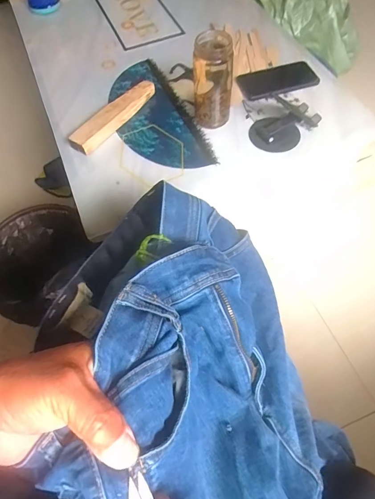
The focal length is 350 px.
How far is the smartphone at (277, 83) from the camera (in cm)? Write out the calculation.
Edges: (240, 90), (314, 71)
Real size parallel to the image plane ≈ 16.2 cm
Apparent size = √((314 − 240)² + (90 − 71)²) = 76 px
Depth = focal length × real size ÷ apparent size = 350 × 16.2 ÷ 76 = 74.6 cm
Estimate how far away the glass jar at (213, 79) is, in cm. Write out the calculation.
Edges: (213, 29), (213, 129)
Real size parallel to the image plane ≈ 18.4 cm
Apparent size = 129 − 29 = 100 px
Depth = focal length × real size ÷ apparent size = 350 × 18.4 ÷ 100 = 64.4 cm
